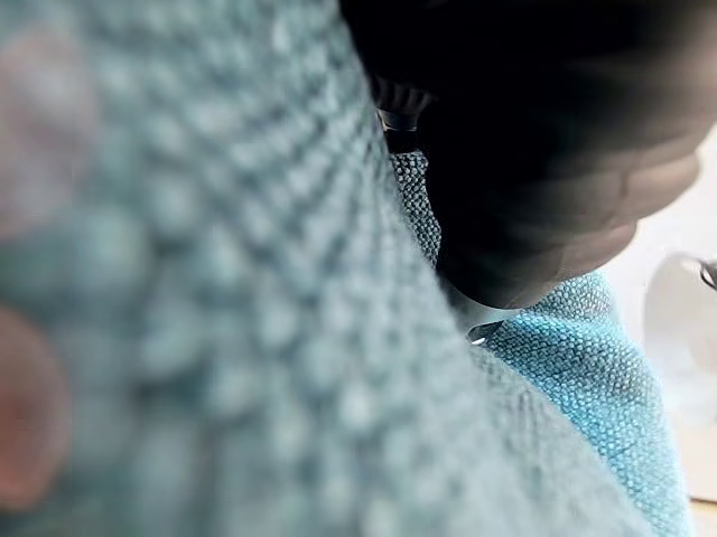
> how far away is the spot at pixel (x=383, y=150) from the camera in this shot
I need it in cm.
6.8 centimeters
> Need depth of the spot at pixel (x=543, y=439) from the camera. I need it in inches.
2.7 inches
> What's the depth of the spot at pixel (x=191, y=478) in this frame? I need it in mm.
36 millimeters
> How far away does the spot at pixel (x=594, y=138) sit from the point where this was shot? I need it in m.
0.046 meters
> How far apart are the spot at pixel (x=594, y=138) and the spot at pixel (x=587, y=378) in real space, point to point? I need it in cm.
6.6 centimeters
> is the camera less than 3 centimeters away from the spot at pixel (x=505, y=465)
No
